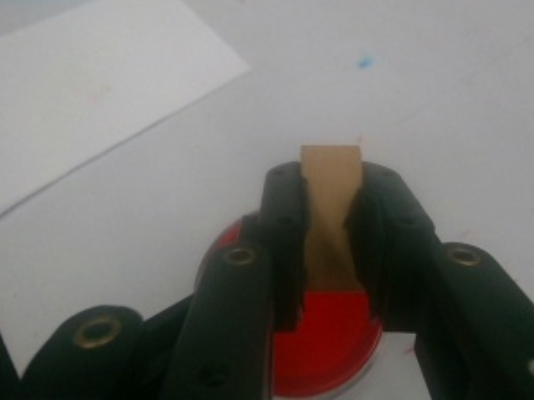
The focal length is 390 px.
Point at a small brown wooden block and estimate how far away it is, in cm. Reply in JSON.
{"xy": [332, 162], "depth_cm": 9.8}
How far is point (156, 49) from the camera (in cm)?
23.1
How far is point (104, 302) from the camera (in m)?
0.160
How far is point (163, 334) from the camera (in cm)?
6.5
